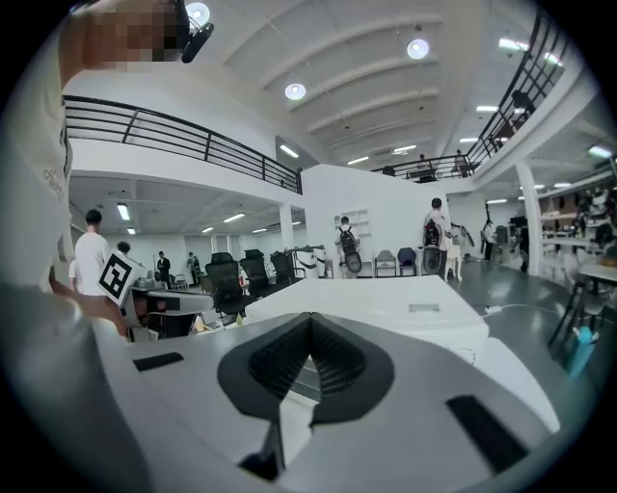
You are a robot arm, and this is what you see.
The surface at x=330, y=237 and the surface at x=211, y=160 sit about 342 cm from each other.
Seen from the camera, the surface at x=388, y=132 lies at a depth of 508 cm.
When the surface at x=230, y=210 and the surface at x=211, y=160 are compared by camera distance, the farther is the surface at x=230, y=210.
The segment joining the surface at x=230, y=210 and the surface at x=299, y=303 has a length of 488 cm.
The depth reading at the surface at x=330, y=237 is 403 cm.
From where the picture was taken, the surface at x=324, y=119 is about 480 cm away.
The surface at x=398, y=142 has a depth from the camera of 549 cm.
